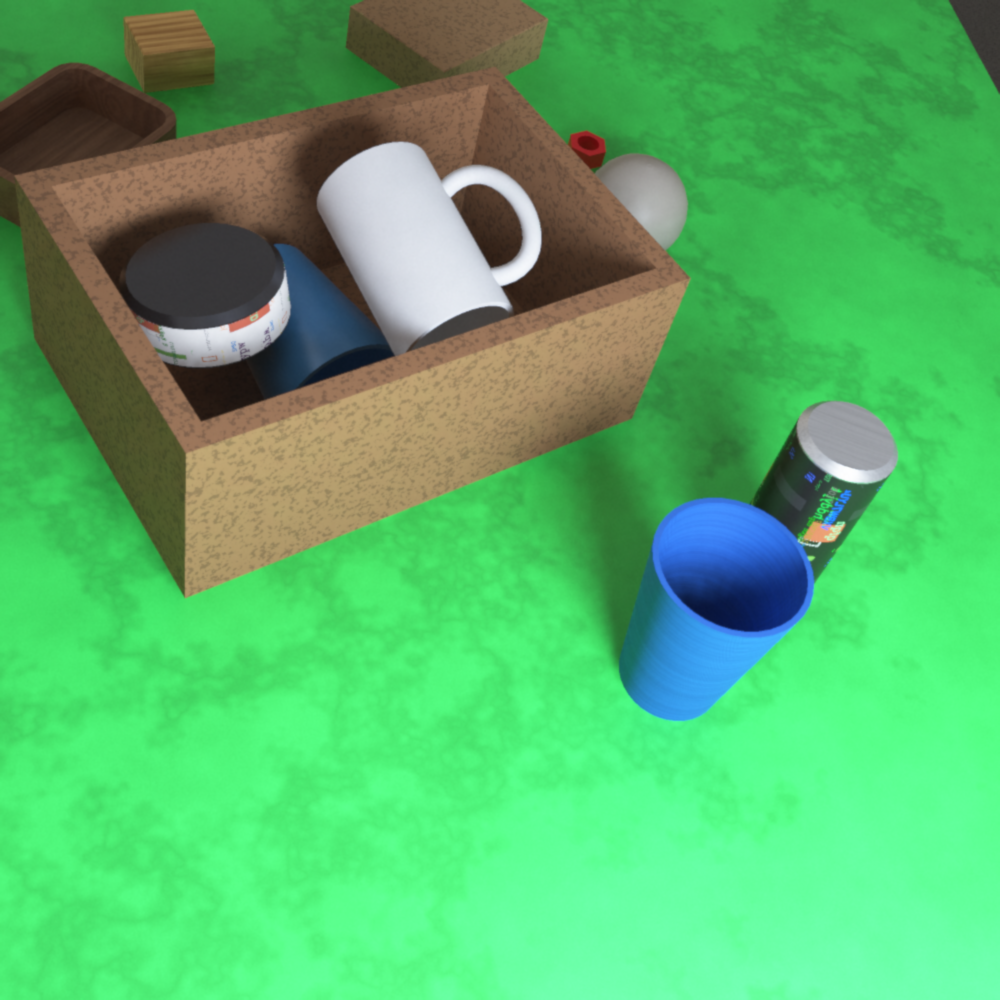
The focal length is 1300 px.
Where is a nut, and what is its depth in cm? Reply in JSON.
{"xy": [588, 148], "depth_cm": 96.8}
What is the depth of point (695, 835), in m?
0.650
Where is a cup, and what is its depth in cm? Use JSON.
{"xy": [724, 587], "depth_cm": 68.4}
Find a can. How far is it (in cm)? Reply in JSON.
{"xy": [827, 476], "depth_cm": 64.0}
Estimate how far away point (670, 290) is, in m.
0.719
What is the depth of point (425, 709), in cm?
66.4
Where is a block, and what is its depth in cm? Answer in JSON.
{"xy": [169, 50], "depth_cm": 89.5}
